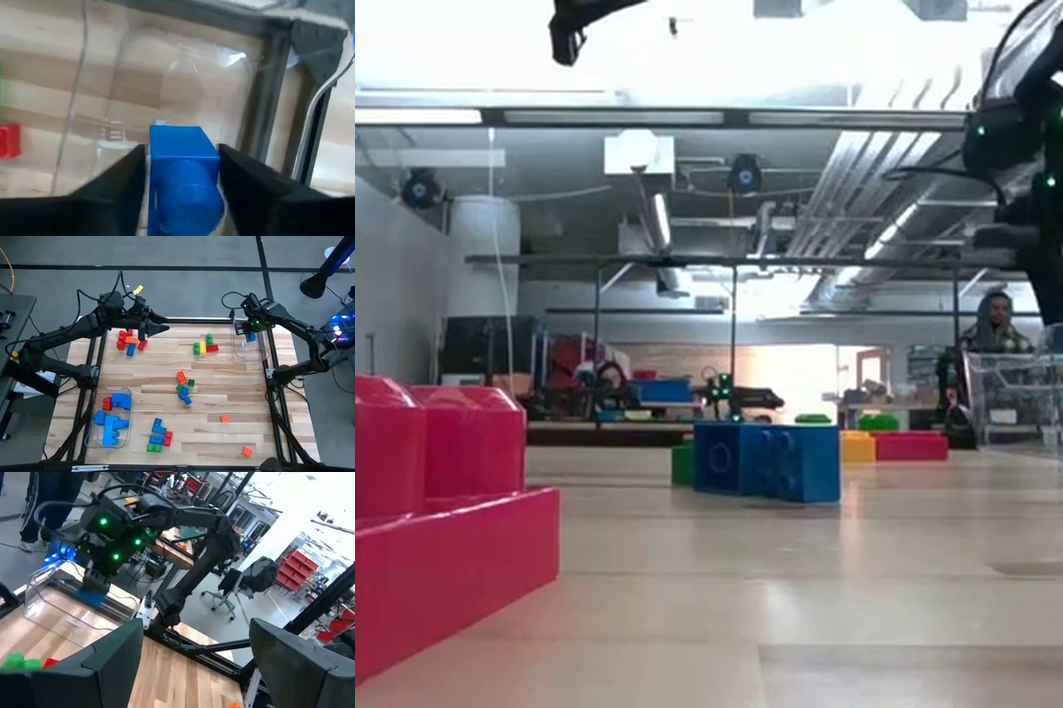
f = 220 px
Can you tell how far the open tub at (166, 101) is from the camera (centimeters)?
about 23.5 cm
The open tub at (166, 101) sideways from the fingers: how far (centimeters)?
left by 0.7 cm
